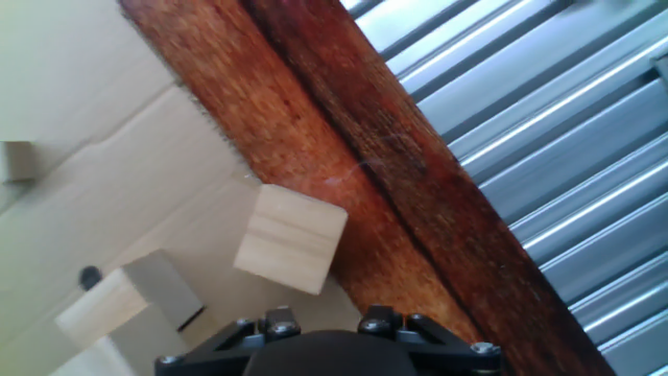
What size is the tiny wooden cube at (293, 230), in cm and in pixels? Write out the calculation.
True size ≈ 6.0 cm
Edge pixels: (276, 281), (306, 196)
Size in pixels = √((306 - 276)² + (281 - 196)²) = 90 px
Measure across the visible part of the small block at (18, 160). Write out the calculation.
True size ≈ 3.1 cm
Edge pixels: (18, 141), (18, 181)
Size in pixels = 181 - 141 = 40 px
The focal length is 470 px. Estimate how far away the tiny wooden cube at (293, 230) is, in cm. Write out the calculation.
Depth = focal length × true size / size in pixels = 470 × 6.0 / 90 = 31.3 cm
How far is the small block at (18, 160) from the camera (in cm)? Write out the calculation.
Depth = focal length × true size / size in pixels = 470 × 3.1 / 40 = 36.4 cm
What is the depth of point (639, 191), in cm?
35.7
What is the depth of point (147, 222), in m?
0.38
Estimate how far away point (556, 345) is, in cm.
36.9
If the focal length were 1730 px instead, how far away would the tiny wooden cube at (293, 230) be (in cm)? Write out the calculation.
Depth = focal length × true size / size in pixels = 1730 × 6.0 / 90 = 115.3 cm
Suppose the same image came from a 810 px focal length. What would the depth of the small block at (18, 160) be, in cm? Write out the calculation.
Depth = focal length × true size / size in pixels = 810 × 3.1 / 40 = 62.8 cm
